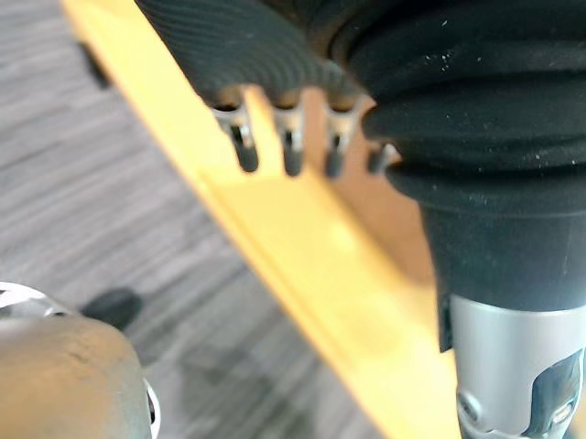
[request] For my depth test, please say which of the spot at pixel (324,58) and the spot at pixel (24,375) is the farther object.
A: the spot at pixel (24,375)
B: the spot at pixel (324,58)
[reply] A
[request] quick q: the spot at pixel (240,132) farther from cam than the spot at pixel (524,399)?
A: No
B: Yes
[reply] B
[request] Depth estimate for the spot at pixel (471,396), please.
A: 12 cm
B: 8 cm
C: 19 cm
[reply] B
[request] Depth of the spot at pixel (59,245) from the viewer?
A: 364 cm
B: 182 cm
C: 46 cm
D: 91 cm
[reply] C
